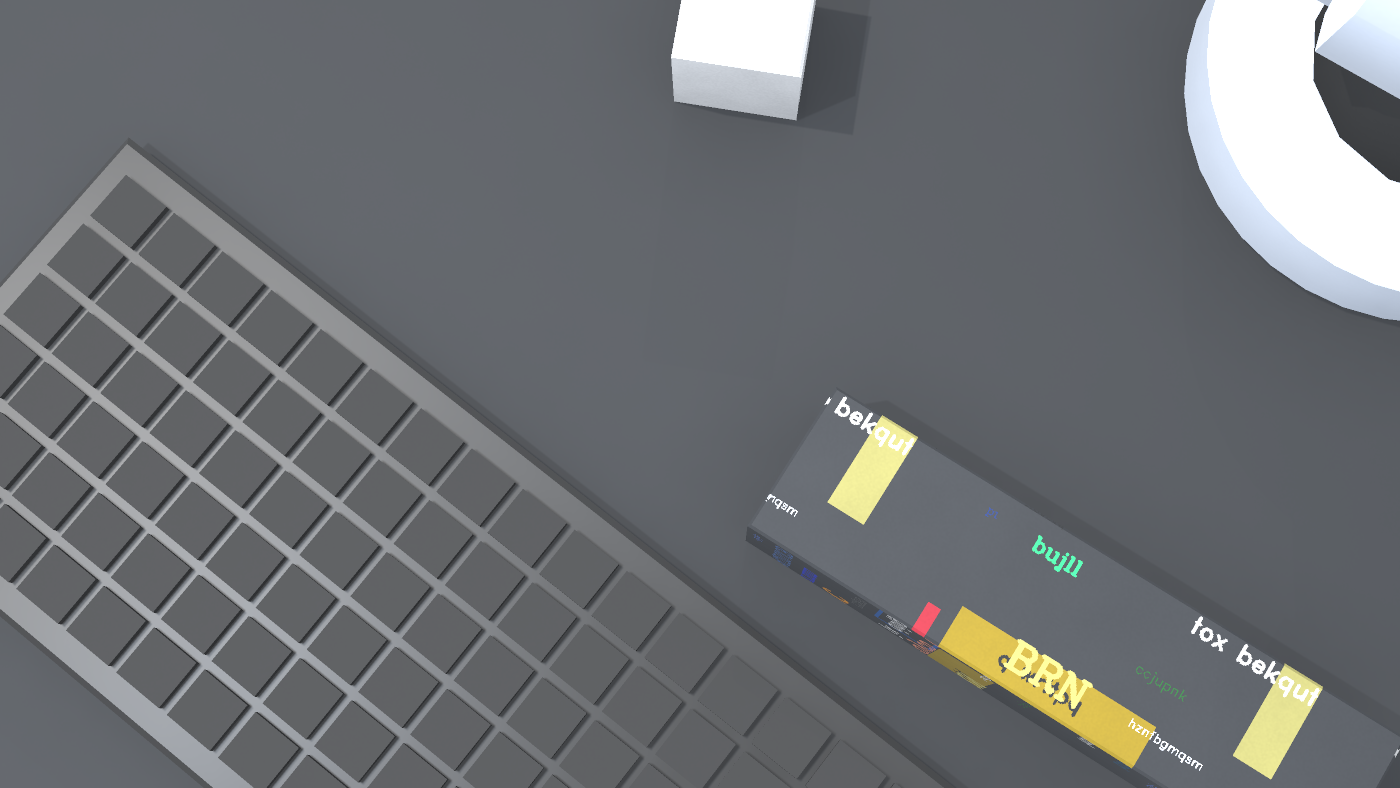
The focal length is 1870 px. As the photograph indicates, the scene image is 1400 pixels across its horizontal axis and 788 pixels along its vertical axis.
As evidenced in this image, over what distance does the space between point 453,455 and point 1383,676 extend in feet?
0.902

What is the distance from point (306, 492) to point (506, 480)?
0.057m

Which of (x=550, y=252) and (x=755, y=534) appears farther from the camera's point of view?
(x=550, y=252)

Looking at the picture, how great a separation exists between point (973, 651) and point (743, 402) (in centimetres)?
10.4

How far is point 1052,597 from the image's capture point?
50.9 centimetres

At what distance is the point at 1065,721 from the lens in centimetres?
50.3

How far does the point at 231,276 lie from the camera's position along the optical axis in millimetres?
548

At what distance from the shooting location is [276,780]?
0.523 m

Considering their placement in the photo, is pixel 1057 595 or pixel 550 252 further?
pixel 550 252

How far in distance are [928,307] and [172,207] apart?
22.7 cm

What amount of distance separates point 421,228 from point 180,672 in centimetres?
14.8

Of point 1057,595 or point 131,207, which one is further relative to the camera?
point 131,207

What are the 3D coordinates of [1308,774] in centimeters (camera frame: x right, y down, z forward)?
(16.2, 10.1, 49.9)

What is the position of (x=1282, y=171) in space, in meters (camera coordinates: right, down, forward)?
(0.166, -0.063, 0.533)

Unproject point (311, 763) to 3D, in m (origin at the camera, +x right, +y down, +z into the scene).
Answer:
(-0.108, 0.103, 0.521)

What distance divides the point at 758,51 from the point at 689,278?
0.072 metres

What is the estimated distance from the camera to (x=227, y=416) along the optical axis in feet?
1.782

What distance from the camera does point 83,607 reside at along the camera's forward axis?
20.98 inches

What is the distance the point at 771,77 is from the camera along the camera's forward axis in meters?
0.541

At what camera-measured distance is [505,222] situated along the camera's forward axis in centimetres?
56.8

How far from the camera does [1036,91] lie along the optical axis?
1.886 ft
